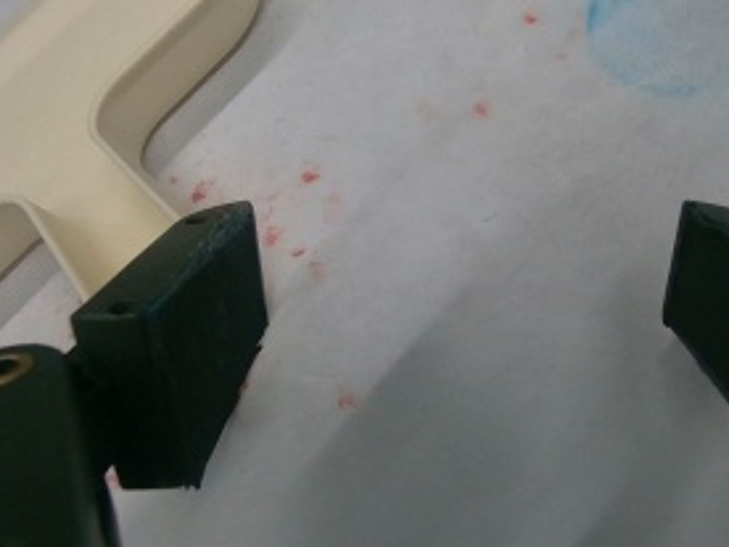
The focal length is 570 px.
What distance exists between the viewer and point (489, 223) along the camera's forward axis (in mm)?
122

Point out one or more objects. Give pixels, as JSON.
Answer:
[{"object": "blue chalky ring", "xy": [688, 25]}]

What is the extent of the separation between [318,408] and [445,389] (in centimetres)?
2.7

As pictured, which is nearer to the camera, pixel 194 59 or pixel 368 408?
pixel 368 408

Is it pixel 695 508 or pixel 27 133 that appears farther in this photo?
pixel 27 133

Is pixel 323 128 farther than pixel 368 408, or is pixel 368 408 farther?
pixel 323 128

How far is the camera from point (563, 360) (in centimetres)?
10.5

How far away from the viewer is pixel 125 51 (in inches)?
7.57

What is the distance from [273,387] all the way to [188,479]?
0.045m

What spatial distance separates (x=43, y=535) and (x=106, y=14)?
0.646ft

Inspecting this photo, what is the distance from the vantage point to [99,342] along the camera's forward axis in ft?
0.242

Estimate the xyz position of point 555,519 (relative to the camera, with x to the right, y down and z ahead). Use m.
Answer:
(0.033, 0.043, 0.096)

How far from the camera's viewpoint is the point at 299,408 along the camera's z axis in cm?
12.1

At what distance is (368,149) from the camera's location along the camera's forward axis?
14.2 centimetres

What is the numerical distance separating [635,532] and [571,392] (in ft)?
0.083

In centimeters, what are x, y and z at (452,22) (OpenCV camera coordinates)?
(2.4, -6.6, 14.9)

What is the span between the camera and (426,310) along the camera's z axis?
0.120 m

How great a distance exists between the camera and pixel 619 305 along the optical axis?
10.5 cm
